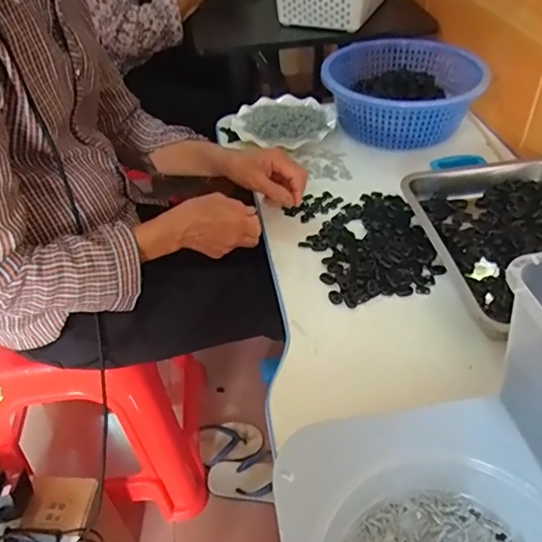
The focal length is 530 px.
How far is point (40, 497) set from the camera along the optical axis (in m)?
0.841

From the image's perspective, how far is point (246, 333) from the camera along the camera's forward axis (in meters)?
0.867

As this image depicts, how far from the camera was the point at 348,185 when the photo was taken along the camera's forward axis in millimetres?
846

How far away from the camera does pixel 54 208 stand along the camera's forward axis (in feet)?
2.237

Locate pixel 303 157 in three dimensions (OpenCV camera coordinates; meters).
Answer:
(0.056, -0.194, 0.905)

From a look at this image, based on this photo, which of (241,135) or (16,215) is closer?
(16,215)

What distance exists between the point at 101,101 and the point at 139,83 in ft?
1.505

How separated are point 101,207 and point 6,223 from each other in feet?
0.579

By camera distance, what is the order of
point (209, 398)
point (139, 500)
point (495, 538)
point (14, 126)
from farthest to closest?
point (209, 398) → point (139, 500) → point (14, 126) → point (495, 538)

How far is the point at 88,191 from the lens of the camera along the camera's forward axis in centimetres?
72.1

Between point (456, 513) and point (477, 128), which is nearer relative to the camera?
point (456, 513)

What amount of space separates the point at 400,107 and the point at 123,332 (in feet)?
1.809

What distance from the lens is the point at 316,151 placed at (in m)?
0.915

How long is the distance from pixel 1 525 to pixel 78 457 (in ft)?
1.651

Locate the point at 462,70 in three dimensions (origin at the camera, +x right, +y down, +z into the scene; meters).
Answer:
(0.353, -0.370, 0.978)

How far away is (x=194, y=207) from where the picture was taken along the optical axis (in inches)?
27.06

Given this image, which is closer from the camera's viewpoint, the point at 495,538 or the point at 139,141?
the point at 495,538

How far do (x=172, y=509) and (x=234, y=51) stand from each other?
0.949 metres

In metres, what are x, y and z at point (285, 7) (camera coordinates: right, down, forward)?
(0.028, -0.528, 1.062)

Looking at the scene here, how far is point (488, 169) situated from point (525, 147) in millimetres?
98

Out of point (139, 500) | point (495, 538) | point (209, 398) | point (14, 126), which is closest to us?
point (495, 538)

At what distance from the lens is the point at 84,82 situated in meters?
0.685

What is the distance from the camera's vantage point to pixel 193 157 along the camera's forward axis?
2.648ft
